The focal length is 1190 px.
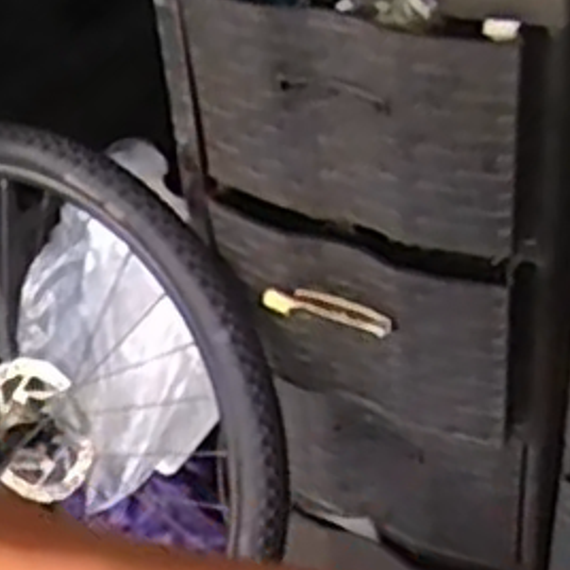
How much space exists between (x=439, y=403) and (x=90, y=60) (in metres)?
0.568

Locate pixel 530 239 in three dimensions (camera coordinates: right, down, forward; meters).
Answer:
(0.195, -0.036, 0.940)

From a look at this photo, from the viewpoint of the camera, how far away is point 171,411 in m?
1.215

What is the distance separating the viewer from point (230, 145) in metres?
1.021

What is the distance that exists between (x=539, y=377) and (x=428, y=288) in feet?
0.465

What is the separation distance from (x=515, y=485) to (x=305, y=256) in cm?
31.6

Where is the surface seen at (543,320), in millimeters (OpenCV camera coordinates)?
(216, 29, 988)

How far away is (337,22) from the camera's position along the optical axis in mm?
879

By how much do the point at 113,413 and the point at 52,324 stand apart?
0.119 meters

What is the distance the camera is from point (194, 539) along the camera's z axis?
1421 millimetres

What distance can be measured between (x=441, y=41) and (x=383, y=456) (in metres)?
0.500

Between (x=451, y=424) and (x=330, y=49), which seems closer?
(x=330, y=49)

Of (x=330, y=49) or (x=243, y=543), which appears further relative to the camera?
(x=243, y=543)

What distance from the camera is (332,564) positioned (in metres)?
1.267

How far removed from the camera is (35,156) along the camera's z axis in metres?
1.143

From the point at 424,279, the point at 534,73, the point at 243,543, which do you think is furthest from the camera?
the point at 243,543

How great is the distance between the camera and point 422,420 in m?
1.071

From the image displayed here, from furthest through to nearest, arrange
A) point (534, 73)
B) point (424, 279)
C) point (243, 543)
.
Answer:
point (243, 543) > point (424, 279) > point (534, 73)

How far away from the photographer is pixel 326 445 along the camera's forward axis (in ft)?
4.055

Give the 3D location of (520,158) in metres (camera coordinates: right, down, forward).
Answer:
(0.178, -0.096, 0.895)

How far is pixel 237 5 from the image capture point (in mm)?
923

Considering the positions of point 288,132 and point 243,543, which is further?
point 243,543

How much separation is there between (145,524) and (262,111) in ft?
2.093
